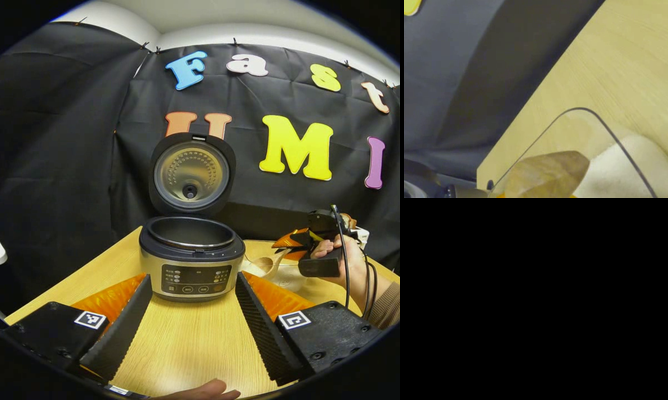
Prompt: What depth does the camera see the wooden spoon at x=541, y=187 at (m)? Answer in JSON.
Response: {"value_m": 0.082}

Prompt: What's the depth to the spot at pixel x=518, y=31 (m)? Answer in JSON.
Response: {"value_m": 0.381}

Prompt: Quick one: the spot at pixel x=497, y=135 or the spot at pixel x=572, y=129, which is farther out from the camera? Answer in JSON.
Response: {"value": "spot at pixel x=497, y=135"}

Prompt: How far into the scene is the spot at pixel x=429, y=139, counting from the camera (m)? Answer in JSON.
Response: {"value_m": 0.623}

Prompt: Who is nearer to the camera, the spot at pixel x=519, y=58 or the spot at pixel x=652, y=76? Answer in JSON.
Response: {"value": "spot at pixel x=652, y=76"}

